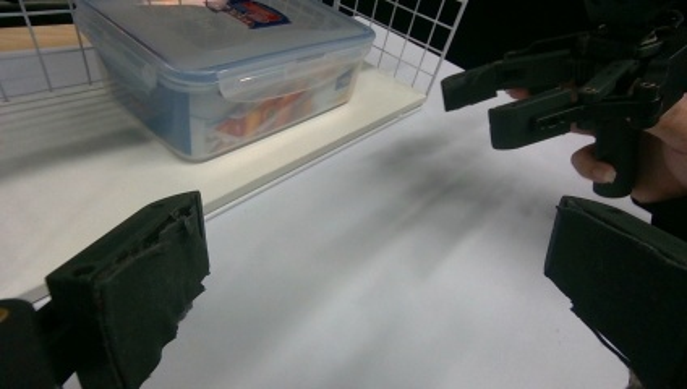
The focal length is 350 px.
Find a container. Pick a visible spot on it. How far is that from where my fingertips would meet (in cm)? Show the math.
Where the fingertips would meet: pixel (373, 218), depth ≈ 11.4 cm
Container: pixel (219, 73), depth ≈ 20.0 cm
Ahead = object depth − fingertip depth = 20.0 − 11.4 = 8.6 cm
Right of the fingertips ≈ -8.0 cm
Down from the fingertips ≈ -7.6 cm
Straight-line distance = √(ahead² + right² + down²) = √(8.6² + (-8.0)² + (-7.6)²) = 14.0 cm
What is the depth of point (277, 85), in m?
0.24
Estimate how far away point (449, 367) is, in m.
0.19
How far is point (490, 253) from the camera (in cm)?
26.1
